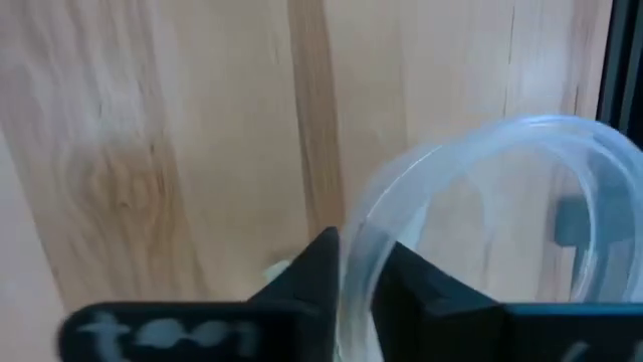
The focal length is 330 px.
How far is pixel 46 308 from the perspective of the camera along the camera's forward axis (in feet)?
0.371

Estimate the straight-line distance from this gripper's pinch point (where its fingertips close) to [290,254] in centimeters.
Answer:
3.3

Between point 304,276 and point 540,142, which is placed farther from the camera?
point 540,142

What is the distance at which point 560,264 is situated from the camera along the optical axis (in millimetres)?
168

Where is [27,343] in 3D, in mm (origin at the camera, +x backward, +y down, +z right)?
(-114, 56, -105)

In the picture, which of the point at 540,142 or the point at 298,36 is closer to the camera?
the point at 298,36

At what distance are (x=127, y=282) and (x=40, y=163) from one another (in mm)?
49

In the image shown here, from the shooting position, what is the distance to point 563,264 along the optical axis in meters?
0.168

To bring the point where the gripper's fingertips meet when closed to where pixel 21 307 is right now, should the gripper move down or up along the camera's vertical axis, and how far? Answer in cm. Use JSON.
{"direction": "down", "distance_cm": 2.3}

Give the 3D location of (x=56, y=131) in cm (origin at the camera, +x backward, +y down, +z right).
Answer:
(-10.1, -1.7, -8.4)

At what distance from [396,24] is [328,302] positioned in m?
0.103

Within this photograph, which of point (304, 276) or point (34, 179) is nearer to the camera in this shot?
point (304, 276)

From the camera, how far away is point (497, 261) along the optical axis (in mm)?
158

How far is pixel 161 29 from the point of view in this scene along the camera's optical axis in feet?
0.335

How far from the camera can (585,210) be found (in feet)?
0.531

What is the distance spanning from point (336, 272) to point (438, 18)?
104 millimetres

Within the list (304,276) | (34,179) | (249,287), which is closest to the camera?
(304,276)

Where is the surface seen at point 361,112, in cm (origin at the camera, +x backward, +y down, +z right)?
(-12.4, -2.8, 1.4)

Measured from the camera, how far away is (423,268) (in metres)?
0.074

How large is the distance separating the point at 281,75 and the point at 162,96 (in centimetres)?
4.0

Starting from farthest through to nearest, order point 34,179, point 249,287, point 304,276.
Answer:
1. point 249,287
2. point 34,179
3. point 304,276

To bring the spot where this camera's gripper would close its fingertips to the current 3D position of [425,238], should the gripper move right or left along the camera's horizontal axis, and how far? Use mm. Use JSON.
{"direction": "right", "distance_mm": 35}

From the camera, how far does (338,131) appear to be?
124mm

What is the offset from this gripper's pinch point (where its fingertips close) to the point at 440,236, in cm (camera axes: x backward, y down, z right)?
(-3.7, 0.5, 4.2)

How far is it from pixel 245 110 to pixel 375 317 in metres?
0.079

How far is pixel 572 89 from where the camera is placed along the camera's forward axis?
0.479 ft

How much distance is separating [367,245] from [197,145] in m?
0.067
